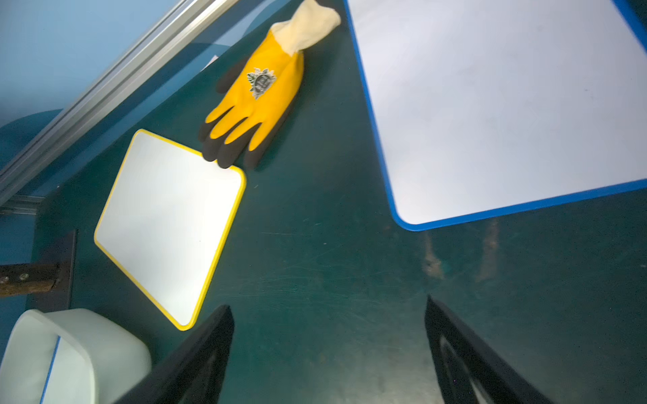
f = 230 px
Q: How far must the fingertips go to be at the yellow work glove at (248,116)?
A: 26.8 cm
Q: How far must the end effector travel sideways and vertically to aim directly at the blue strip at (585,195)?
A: 20.4 cm right, then 0.6 cm up
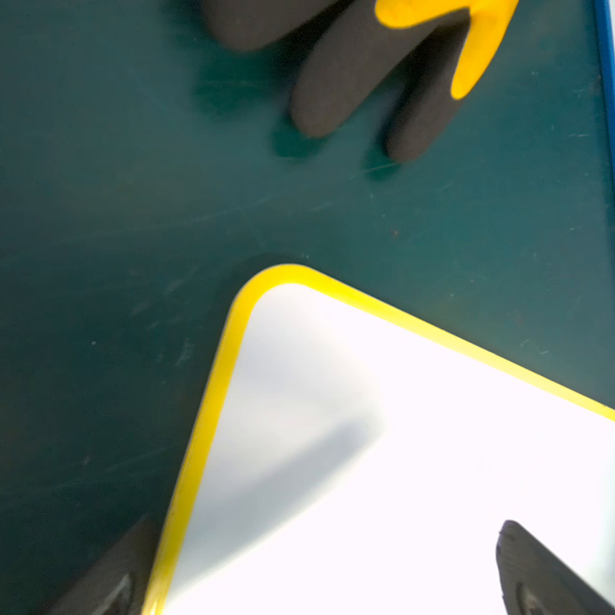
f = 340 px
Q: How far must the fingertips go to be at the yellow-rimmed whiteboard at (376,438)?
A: 3.8 cm
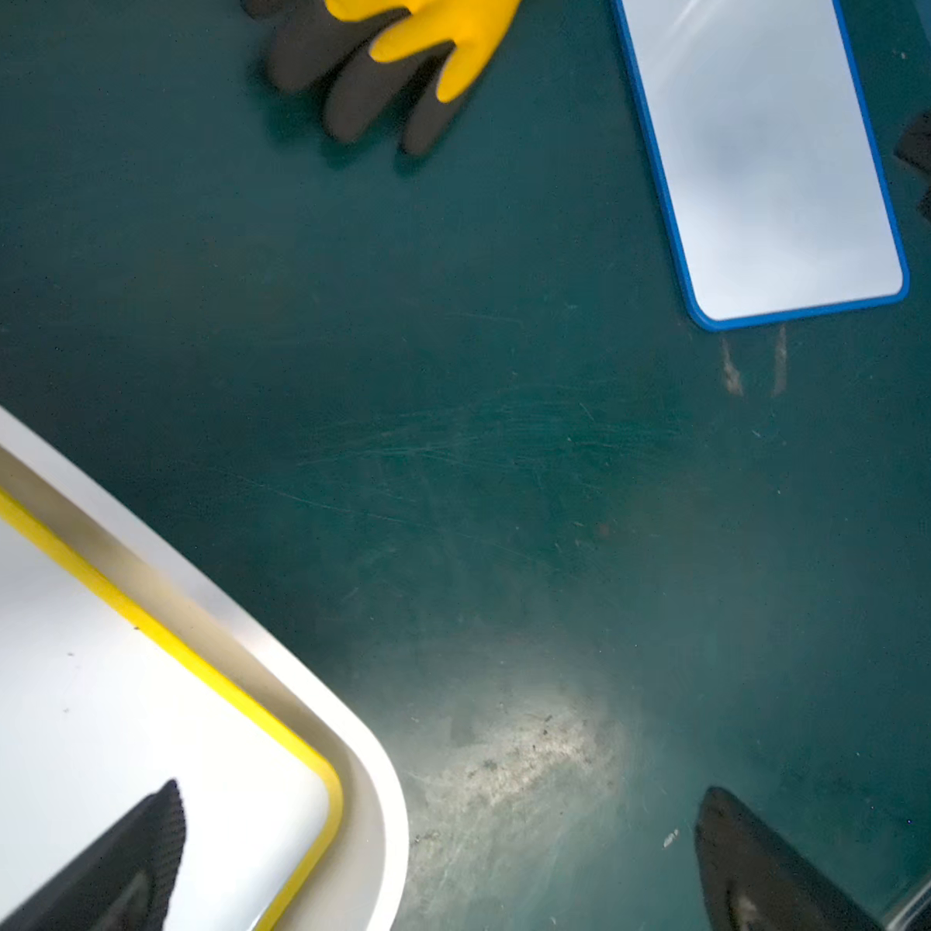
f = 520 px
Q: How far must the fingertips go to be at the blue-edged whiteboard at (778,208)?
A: 41.5 cm
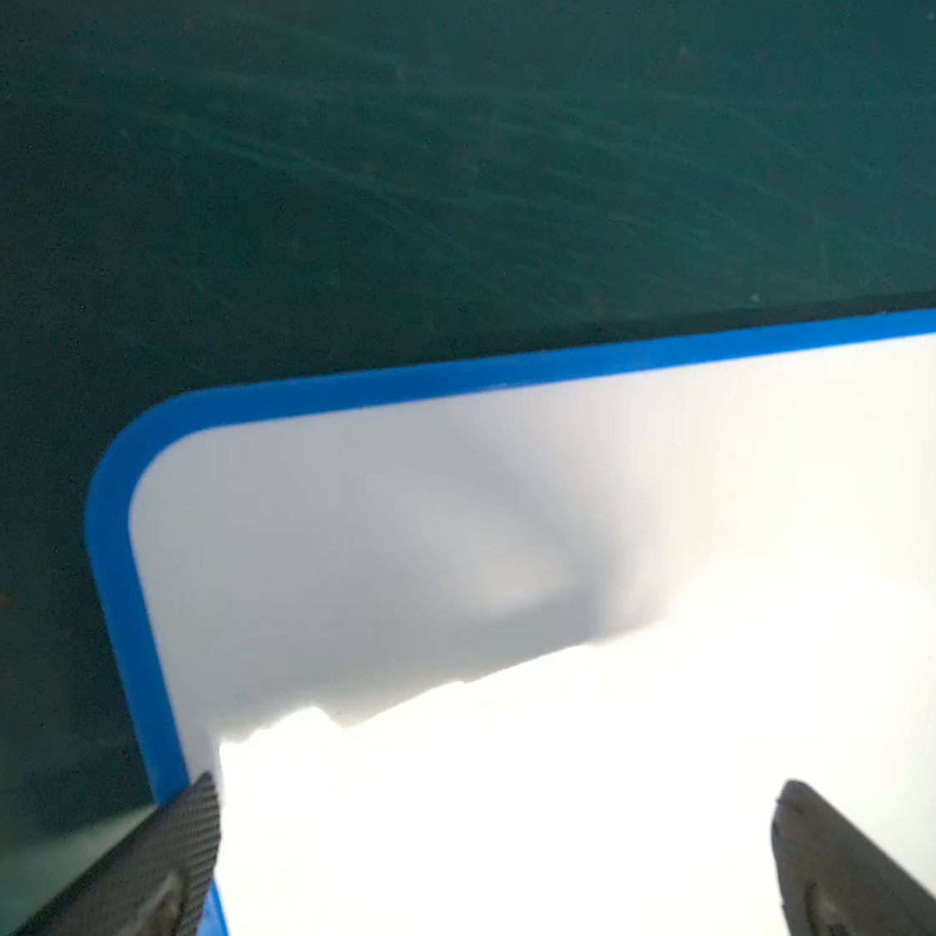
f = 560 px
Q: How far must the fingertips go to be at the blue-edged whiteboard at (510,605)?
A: 3.1 cm
